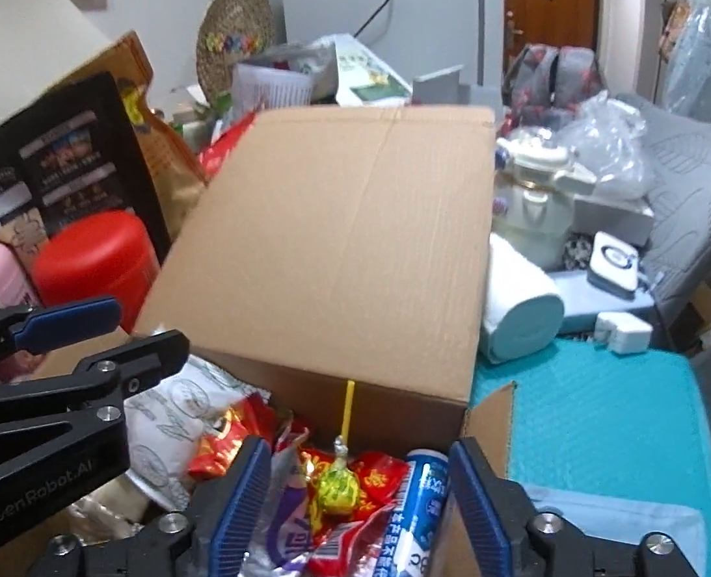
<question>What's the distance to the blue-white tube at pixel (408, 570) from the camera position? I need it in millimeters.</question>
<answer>168mm</answer>
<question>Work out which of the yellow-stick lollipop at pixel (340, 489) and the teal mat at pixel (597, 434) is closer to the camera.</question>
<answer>the yellow-stick lollipop</answer>
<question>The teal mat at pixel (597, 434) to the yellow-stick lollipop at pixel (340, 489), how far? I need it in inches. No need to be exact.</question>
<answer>8in</answer>
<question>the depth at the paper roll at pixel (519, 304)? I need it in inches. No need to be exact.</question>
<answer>11in</answer>
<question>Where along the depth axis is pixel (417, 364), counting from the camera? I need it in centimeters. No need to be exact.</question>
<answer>21cm</answer>
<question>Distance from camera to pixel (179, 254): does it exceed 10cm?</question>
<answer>yes</answer>
